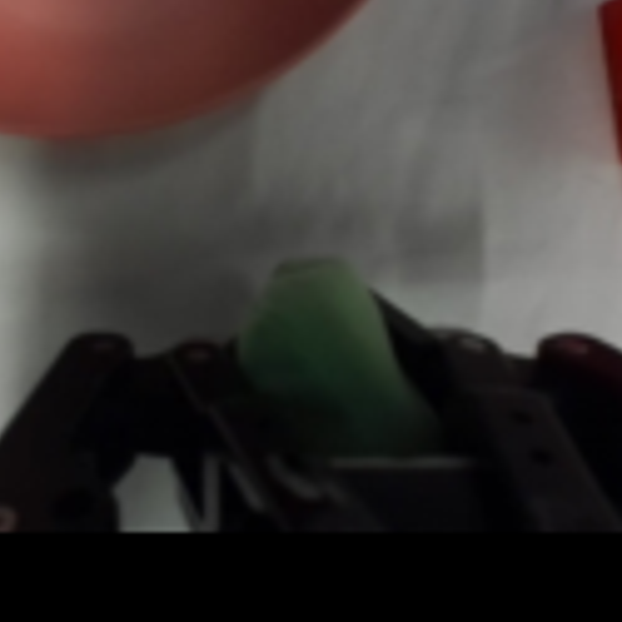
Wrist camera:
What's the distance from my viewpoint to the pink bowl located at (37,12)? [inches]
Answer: around 6.3 in
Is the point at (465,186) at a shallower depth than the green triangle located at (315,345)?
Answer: no
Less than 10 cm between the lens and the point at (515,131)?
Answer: no
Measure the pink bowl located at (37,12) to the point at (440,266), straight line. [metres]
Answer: around 0.148 m
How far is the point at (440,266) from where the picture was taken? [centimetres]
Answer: around 20.3 cm
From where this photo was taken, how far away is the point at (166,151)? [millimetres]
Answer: around 177 mm
